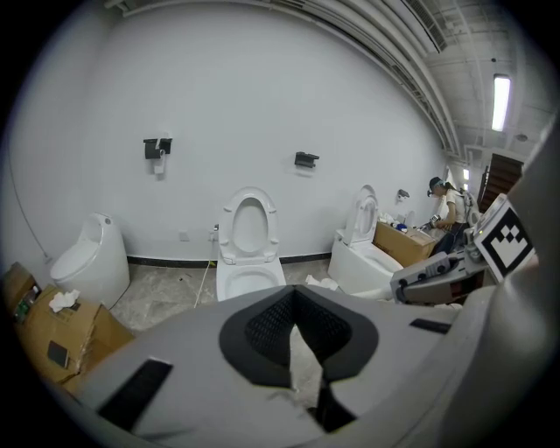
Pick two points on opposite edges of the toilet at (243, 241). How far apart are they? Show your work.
Physical span ≈ 34.6 cm
Opposite edges: (217, 245), (277, 238)
Apparent span = √((277 − 217)² + (245 − 238)²) = 60 px
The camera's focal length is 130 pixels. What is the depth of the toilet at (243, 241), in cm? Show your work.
Depth = focal length × physical span ÷ apparent span = 130 × 34.6 ÷ 60 = 75.0 cm
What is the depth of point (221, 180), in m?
0.868
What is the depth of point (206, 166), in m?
0.792
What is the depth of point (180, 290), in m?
0.789
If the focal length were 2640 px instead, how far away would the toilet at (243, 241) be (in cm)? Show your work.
Depth = focal length × physical span ÷ apparent span = 2640 × 34.6 ÷ 60 = 1522.4 cm
